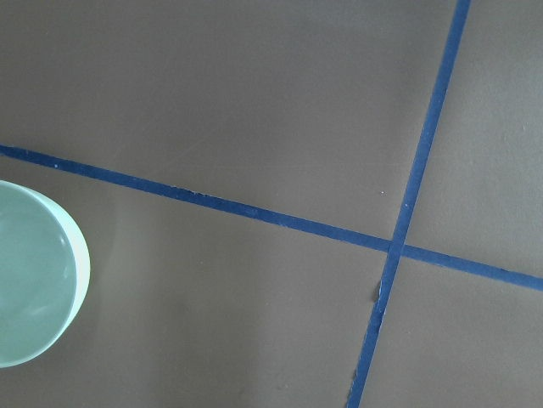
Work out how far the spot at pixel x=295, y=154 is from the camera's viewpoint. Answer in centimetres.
31.5 centimetres
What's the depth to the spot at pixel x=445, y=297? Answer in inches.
12.4 inches
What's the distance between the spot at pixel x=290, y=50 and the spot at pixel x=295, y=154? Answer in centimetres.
8.2 centimetres
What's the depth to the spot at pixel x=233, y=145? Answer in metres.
0.318 metres
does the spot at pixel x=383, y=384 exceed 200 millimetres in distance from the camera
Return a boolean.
True
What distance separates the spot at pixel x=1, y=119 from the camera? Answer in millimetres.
327 millimetres
